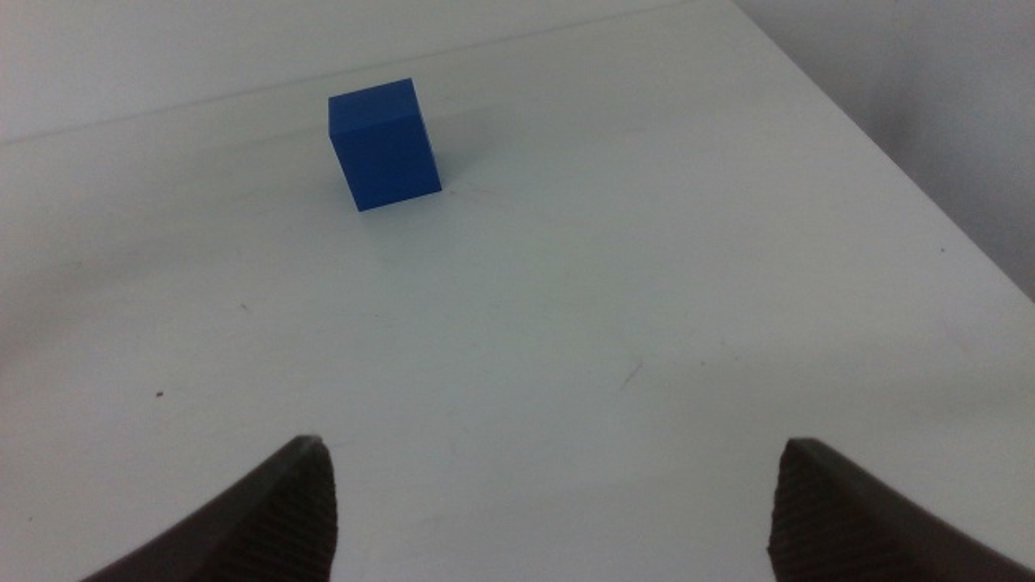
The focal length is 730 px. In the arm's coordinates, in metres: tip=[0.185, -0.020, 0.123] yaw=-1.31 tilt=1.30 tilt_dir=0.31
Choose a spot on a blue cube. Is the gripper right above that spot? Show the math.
Blue cube: pixel (384, 143)
Where the gripper would land: below the picture
Error right in the picture ~ -0.095 m
Error up in the picture ~ 0.305 m
Picture right, in the arm's axes = (cos(yaw), sin(yaw)) = (cos(-1.31), sin(-1.31)) = (0.258, -0.966)
Picture up, in the arm's axes = (-sin(yaw), cos(yaw)) = (0.966, 0.258)
Move = error right * picture right + error up * picture up = -0.095 * (0.258, -0.966) + 0.305 * (0.966, 0.258) = (0.270, 0.170) m
Target = tip + move = (0.185, -0.020) + (0.270, 0.170) = (0.455, 0.150) m
Length of the move = sqrt(0.270**2 + 0.170**2) = 0.319 m
Lined up (within 0.02 m)? 0.319 >= 0.02, so no
